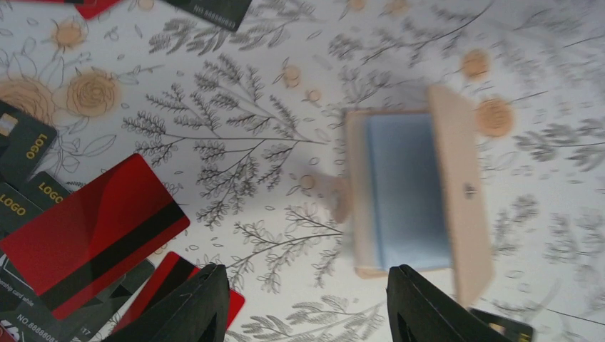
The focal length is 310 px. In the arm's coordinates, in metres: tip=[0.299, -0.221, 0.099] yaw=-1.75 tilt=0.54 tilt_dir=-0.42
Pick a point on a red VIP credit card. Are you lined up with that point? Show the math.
Red VIP credit card: pixel (177, 270)
Going straight down, the gripper lands at: (288, 241)
Offset right in the image ≈ -0.064 m
Offset up in the image ≈ -0.015 m
Image right, in the arm's axes = (cos(yaw), sin(yaw)) = (cos(-1.75), sin(-1.75)) = (-0.178, -0.984)
Image up, in the arm's axes = (-sin(yaw), cos(yaw)) = (0.984, -0.178)
Move = offset right × image right + offset up × image up = -0.064 × (-0.178, -0.984) + (-0.015) × (0.984, -0.178) = (-0.003, 0.066) m
Target = tip + move = (0.299, -0.221) + (-0.003, 0.066) = (0.296, -0.155) m
Distance to move = √((-0.003)² + 0.066²) = 0.066 m
Lined up (within 0.02 m)? 0.066 ≥ 0.02, so no
